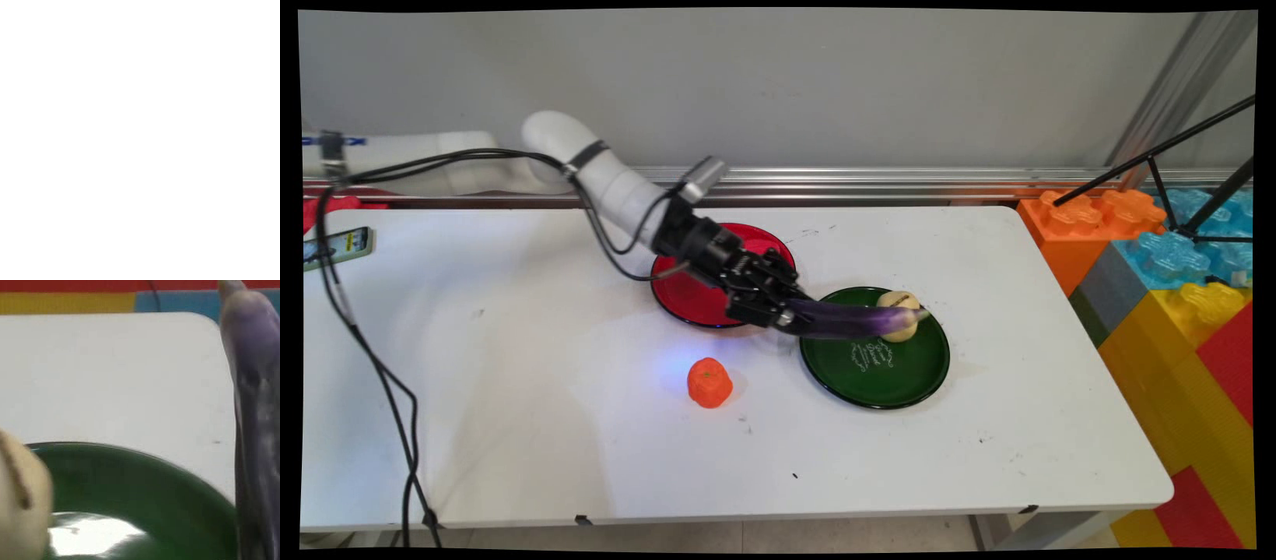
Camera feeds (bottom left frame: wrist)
- Estimate how far from the lens the eggplant at pixel (279,462) is. I need it in mm. A rough figure will do.
- 167 millimeters
- The green plate at pixel (164,502) is how far from the camera? I need it in mm. A rough figure will do.
- 401 millimeters
- does the spot at pixel (271,288) exceed 600 millimeters in distance from the camera
- Yes
- how much farther is the spot at pixel (198,330) compared to the spot at pixel (4,365)
I need it in mm. A rough figure will do.
- 102 millimeters
- What's the camera's distance to the spot at pixel (125,508)? I need it in mm. A rough figure will do.
- 404 millimeters
